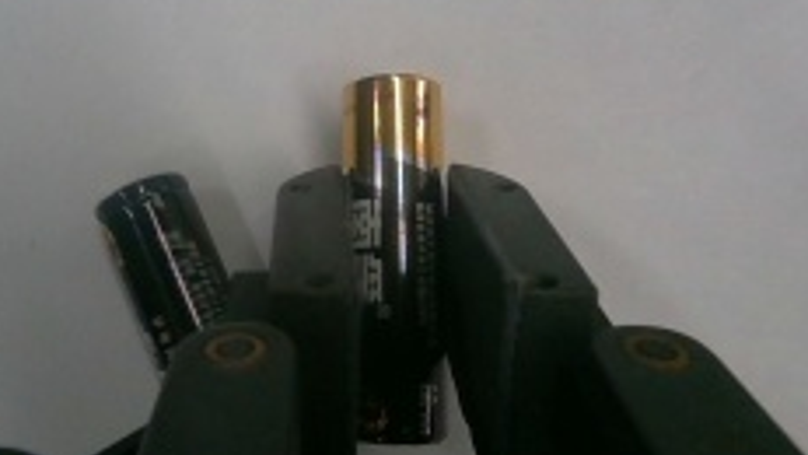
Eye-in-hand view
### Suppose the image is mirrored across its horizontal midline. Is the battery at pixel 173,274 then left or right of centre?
left

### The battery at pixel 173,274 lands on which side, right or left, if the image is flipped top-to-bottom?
left

